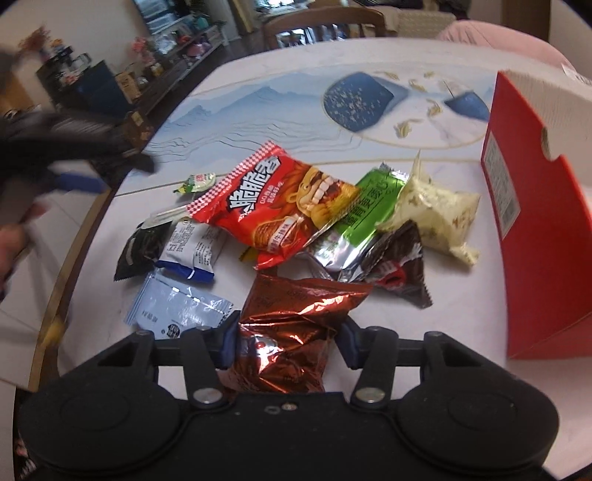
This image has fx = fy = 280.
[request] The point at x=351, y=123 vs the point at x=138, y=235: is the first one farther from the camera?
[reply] yes
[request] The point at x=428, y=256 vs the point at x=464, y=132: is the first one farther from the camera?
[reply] no
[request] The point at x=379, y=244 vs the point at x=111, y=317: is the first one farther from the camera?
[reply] no
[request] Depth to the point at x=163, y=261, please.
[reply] 9.2 inches
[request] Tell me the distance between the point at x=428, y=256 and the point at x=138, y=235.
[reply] 10.3 inches
